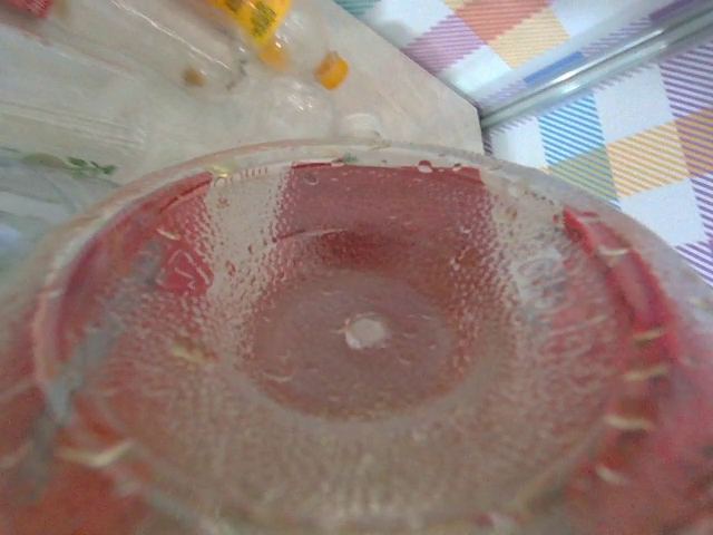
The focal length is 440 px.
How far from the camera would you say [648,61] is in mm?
629

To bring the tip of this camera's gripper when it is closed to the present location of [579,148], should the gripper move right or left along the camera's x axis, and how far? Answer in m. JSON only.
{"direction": "right", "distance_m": 0.364}

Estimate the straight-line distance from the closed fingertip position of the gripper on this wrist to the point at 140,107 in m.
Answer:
0.290

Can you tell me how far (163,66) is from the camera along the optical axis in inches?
12.36

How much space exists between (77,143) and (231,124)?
147 mm

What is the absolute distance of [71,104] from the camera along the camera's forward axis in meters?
0.217

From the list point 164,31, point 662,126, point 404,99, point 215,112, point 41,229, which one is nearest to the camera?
point 41,229

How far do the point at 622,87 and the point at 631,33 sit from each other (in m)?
0.072

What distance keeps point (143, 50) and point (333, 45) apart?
0.235 metres

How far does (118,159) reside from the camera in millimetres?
238

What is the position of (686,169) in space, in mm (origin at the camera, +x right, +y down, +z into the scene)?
(460, -135, 591)

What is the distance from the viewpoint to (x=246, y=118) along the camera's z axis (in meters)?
0.365

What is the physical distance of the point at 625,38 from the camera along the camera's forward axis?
0.622m

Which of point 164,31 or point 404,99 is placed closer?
point 164,31

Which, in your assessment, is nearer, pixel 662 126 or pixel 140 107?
pixel 140 107

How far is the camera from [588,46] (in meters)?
0.640

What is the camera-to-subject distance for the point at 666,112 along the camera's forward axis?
2.011ft

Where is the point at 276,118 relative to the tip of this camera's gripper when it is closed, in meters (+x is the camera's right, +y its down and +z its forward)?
(-0.060, -0.156, 0.257)

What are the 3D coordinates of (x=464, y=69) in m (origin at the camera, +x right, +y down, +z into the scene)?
(0.172, -0.301, 0.658)

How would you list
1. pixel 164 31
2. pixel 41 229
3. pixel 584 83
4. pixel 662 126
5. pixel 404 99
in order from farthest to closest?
pixel 584 83
pixel 662 126
pixel 404 99
pixel 164 31
pixel 41 229

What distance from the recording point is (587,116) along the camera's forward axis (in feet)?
2.242

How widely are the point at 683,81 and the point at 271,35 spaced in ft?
1.933

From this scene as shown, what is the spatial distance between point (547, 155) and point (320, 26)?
1.607ft

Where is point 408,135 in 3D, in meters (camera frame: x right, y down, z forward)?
(0.074, -0.169, 0.555)

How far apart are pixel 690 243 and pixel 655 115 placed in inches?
7.53

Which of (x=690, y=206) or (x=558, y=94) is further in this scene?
(x=558, y=94)
